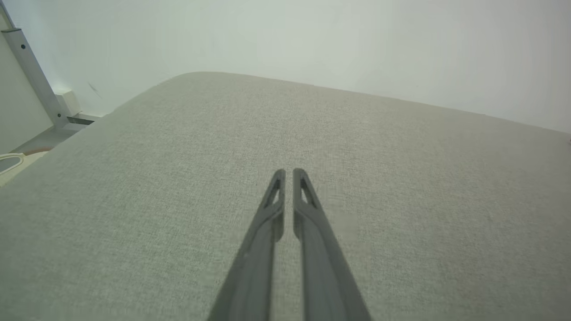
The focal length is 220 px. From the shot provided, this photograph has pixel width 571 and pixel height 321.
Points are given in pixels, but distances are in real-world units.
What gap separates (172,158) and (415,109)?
0.416 metres

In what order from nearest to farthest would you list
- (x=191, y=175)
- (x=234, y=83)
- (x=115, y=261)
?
(x=115, y=261) → (x=191, y=175) → (x=234, y=83)

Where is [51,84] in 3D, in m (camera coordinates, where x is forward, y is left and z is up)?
(0.735, 0.844, 0.309)

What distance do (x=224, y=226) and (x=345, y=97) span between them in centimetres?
32.5

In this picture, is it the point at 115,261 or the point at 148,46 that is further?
the point at 148,46

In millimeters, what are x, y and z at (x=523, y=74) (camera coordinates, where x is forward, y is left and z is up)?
(554, -646, 260)

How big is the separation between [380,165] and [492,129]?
0.293m

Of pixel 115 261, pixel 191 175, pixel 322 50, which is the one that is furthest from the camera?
pixel 322 50

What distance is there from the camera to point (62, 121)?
747 mm

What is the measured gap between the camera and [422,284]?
17.3 centimetres

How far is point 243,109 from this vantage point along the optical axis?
1.090ft

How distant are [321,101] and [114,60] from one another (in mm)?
702

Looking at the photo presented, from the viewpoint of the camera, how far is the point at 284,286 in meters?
0.163

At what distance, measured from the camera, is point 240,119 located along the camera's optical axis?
1.009 feet

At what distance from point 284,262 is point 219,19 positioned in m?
0.641

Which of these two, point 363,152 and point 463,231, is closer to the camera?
point 463,231

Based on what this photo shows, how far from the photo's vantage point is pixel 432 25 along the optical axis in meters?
0.523

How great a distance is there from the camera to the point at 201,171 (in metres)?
0.232

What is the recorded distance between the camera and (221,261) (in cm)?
17.1

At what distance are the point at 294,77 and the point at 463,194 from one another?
20.71 inches

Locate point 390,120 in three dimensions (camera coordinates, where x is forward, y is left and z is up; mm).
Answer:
(347, -166, 79)

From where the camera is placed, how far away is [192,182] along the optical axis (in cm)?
22.2

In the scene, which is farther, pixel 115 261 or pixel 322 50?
pixel 322 50
